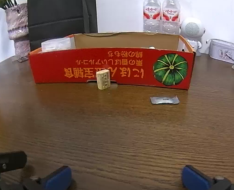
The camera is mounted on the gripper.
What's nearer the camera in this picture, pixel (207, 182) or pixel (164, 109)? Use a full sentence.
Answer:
Pixel (207, 182) and pixel (164, 109) differ in depth, and the closer of them is pixel (207, 182).
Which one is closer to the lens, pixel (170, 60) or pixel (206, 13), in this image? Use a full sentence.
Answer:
Between pixel (206, 13) and pixel (170, 60), the nearer to the camera turns out to be pixel (170, 60).
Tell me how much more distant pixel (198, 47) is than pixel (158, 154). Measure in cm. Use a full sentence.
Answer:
The range offset of pixel (198, 47) beyond pixel (158, 154) is 37.0 cm.
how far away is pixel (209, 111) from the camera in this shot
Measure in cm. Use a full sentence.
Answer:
Seen from the camera, pixel (209, 111) lies at a depth of 23.1 cm.
